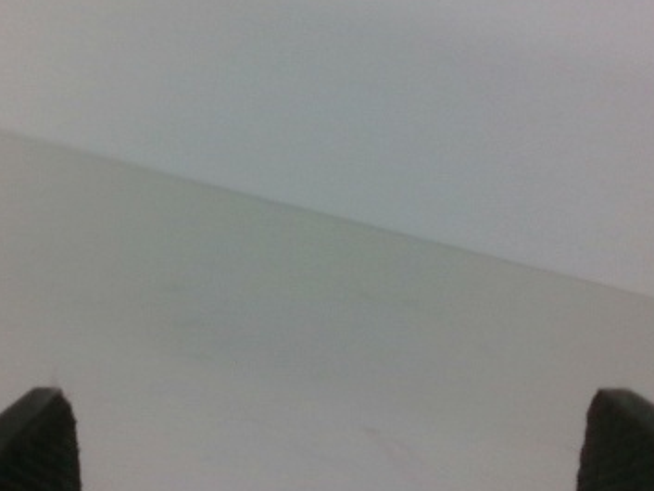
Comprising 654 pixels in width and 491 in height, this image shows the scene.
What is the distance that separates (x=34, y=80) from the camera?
2.181ft

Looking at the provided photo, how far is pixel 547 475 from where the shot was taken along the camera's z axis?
474mm

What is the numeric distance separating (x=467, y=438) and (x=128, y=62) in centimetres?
37.7

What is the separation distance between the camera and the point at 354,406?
494 millimetres

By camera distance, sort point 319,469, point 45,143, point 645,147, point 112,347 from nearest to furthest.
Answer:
point 319,469 → point 112,347 → point 645,147 → point 45,143

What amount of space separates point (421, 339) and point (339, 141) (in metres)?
0.17

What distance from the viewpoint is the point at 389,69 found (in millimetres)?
603

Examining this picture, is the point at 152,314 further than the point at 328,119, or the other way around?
the point at 328,119

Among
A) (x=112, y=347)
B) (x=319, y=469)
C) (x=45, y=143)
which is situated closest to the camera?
(x=319, y=469)

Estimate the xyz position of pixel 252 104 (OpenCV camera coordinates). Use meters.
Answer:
(-0.057, -0.108, 0.639)

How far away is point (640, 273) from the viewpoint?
0.65 meters

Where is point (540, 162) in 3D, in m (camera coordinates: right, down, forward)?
(0.154, -0.061, 0.617)

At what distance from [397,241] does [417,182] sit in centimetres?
5.1

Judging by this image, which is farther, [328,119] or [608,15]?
[328,119]

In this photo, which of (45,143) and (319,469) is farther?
(45,143)

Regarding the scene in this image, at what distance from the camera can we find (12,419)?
10.0 cm

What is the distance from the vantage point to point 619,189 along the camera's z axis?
24.25 inches

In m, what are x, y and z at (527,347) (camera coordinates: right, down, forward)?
(0.134, 0.068, 0.573)

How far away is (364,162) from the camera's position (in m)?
0.64

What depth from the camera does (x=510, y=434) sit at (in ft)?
1.63

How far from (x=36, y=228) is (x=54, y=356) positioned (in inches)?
5.96

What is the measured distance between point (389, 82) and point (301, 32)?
7.4cm

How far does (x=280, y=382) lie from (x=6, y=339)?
0.17 metres
